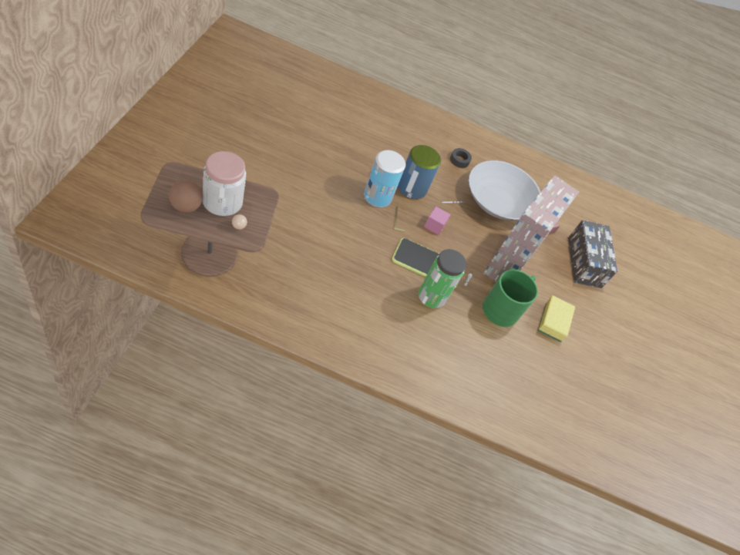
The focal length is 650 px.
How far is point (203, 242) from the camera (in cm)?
130.6
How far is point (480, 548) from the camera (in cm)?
206.1
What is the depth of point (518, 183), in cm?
160.6
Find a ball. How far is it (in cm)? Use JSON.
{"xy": [186, 196], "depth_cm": 111.3}
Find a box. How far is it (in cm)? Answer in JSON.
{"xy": [532, 227], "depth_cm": 128.6}
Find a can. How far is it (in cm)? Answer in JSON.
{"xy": [384, 178], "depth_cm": 140.3}
